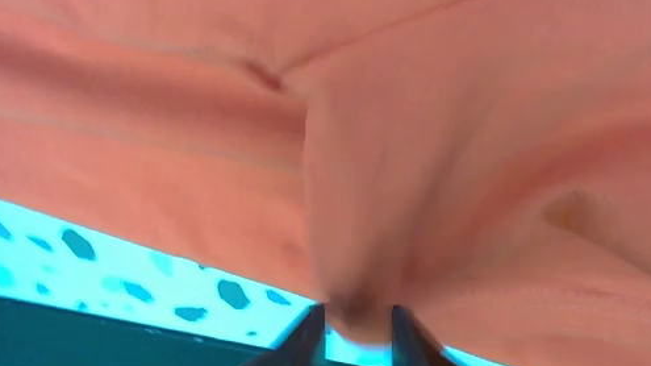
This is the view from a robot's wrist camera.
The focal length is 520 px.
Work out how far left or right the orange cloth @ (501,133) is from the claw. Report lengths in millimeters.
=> Right 36 mm
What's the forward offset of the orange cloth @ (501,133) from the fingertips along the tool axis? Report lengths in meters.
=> 0.024 m
